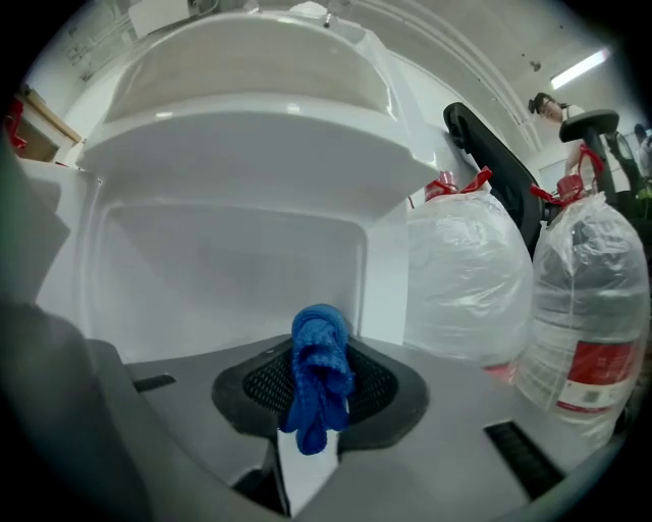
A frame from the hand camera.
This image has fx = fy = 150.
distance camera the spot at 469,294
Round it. The range from the camera to the spot at 469,294 is 11 cm.
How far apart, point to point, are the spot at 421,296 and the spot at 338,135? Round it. As the crow flies, the spot at 421,296 to the spot at 338,135 is 15 cm.
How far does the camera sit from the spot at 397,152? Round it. The spot at 397,152 lies at roughly 7 cm from the camera.
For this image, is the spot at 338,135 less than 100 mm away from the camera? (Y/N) Y
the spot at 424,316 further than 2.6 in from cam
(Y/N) Y
